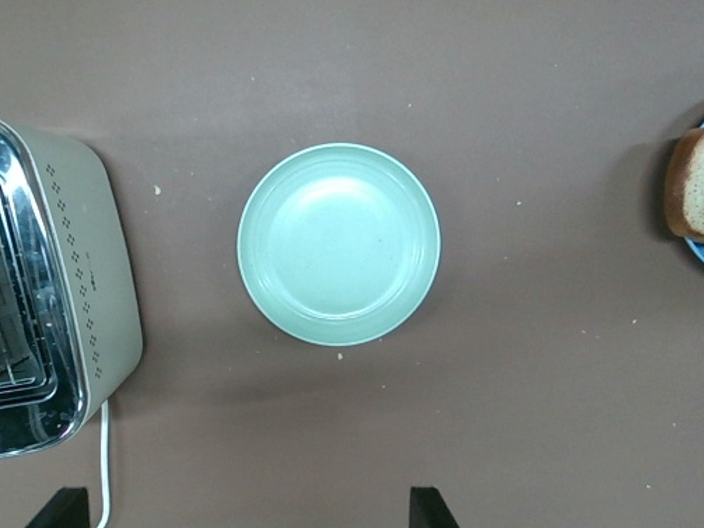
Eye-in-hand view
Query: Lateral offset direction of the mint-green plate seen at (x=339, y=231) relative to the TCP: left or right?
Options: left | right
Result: right
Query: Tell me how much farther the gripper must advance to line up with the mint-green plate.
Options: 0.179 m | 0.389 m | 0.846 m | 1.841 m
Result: 0.389 m
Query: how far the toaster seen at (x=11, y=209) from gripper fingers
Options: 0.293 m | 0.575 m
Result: 0.293 m
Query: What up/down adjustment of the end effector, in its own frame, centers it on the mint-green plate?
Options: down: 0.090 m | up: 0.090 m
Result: up: 0.090 m
